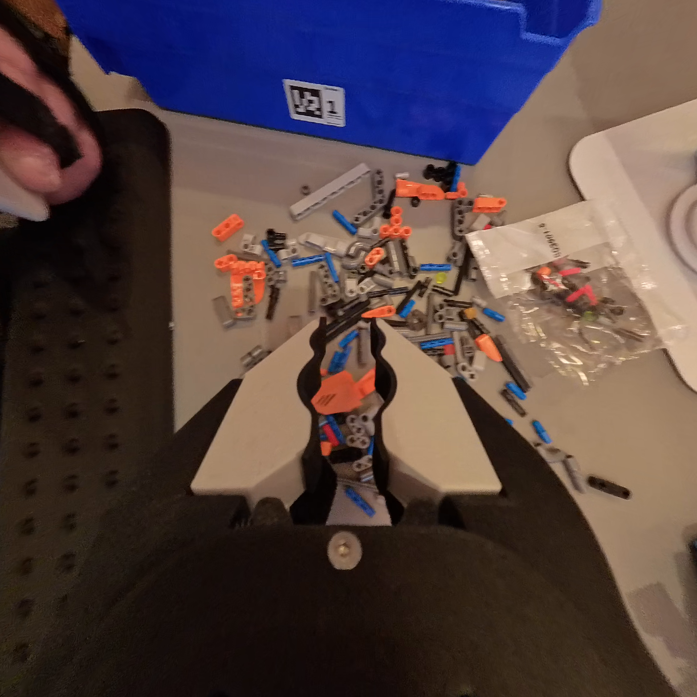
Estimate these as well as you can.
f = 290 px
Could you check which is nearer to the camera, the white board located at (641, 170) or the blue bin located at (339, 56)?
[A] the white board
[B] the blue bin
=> [B]
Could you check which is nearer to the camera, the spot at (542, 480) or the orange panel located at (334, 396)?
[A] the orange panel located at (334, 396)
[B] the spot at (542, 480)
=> [B]
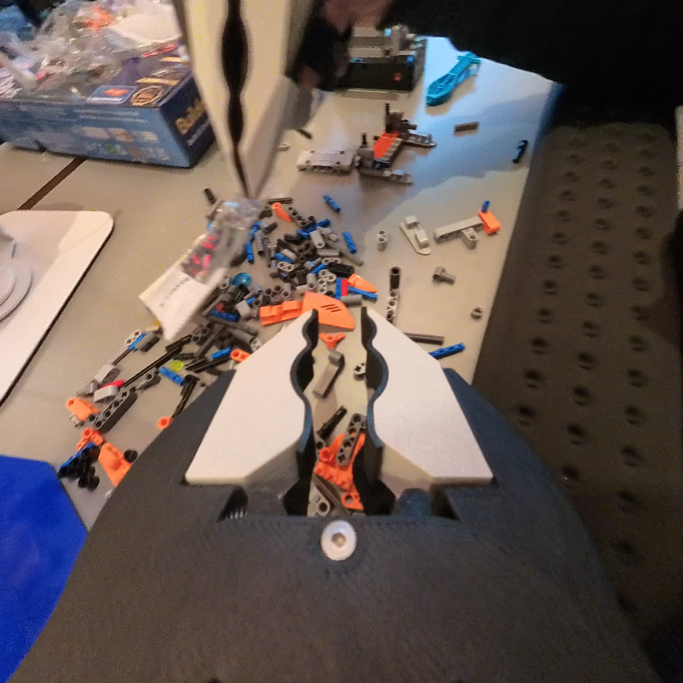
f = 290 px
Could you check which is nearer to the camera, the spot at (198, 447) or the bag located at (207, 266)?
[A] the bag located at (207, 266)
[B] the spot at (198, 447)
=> [B]
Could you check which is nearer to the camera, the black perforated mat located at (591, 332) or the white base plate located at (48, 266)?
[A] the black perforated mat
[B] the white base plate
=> [A]
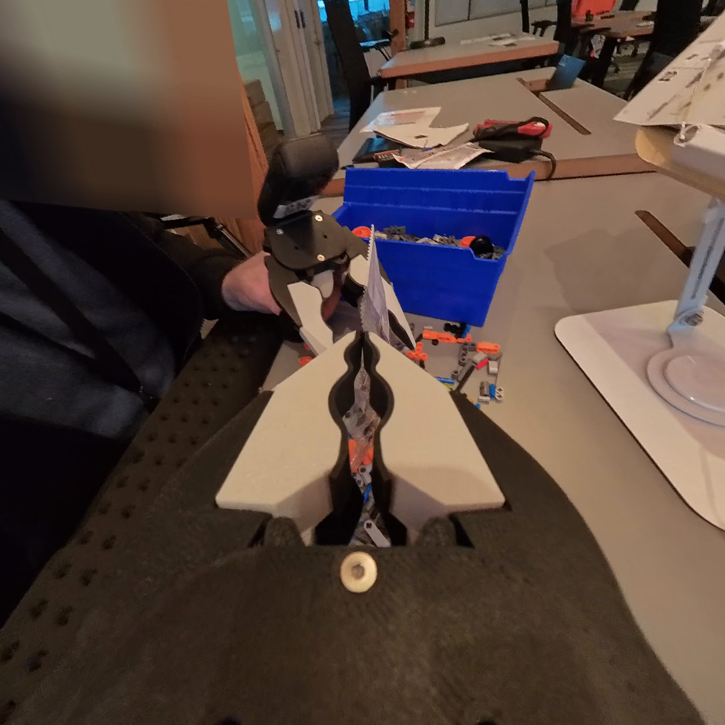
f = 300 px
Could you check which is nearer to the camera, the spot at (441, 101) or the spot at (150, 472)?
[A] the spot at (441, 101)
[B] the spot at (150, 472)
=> [B]
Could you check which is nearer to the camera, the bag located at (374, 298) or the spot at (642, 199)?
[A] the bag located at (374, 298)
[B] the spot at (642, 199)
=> [A]
